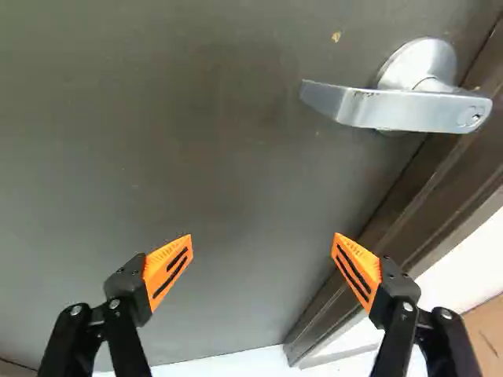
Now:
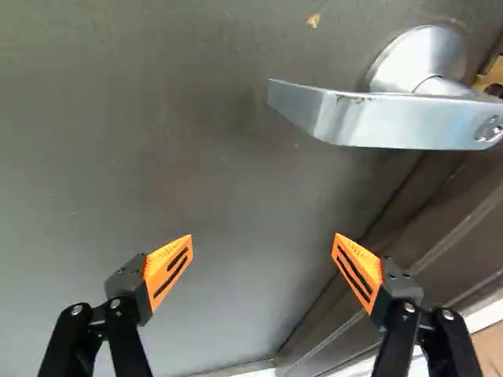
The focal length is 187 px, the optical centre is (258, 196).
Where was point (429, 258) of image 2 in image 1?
[410, 210]
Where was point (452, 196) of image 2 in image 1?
[425, 159]
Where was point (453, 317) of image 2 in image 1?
on the gripper
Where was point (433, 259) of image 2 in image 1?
[413, 210]
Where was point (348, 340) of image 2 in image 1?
[349, 295]
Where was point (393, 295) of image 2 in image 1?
on the gripper
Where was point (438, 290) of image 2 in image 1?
[417, 234]
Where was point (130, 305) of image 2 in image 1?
on the gripper
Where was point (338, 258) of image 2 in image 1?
on the gripper
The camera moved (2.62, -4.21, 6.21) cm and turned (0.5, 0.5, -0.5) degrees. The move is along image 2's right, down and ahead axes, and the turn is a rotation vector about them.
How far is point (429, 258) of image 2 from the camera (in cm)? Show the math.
In image 1: (410, 210)
Lens distortion: small
Corrected for the turn = (410, 210) rotated by (-0.5, -0.5, 0.5) degrees = (407, 213)
Disparity in y = 213 - 258 = -45 px
Pixels from centre = 213 - 196 = 17 px
Depth = (focal length * move down - pixels from centre * move ahead) / disparity = (187 * (-4.21) - 17 * 6.21) / (-45) = (-787.27 - 105.57) / (-45) = -892.84 / (-45) = 19.8 cm
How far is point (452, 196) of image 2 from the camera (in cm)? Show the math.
In image 1: (425, 159)
Lens distortion: too large to triangulate
Estimated depth ≈ 17.0 cm
